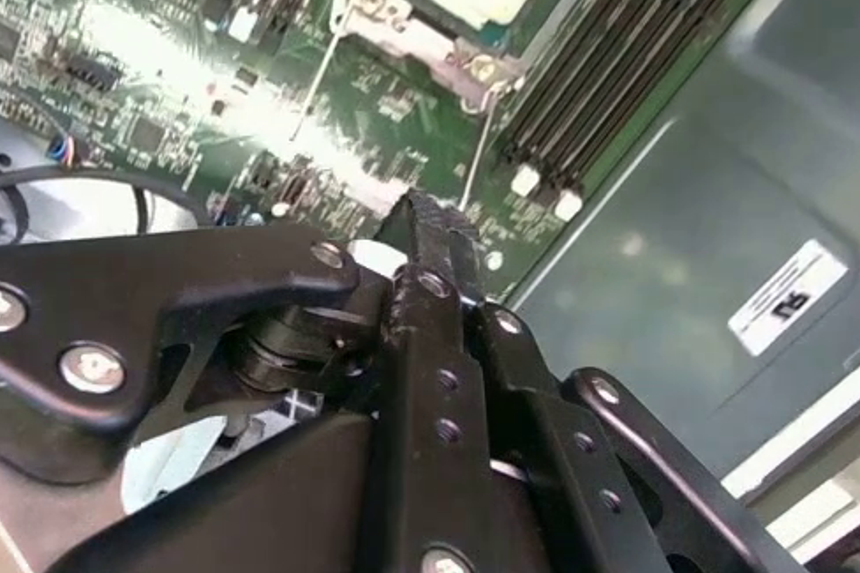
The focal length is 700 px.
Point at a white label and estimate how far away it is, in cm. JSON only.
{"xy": [813, 272], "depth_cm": 17.2}
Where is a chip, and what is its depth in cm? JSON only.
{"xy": [2, 36], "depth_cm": 24.7}
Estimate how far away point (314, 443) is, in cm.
8.0
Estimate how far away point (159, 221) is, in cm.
30.2
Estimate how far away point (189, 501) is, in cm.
6.6
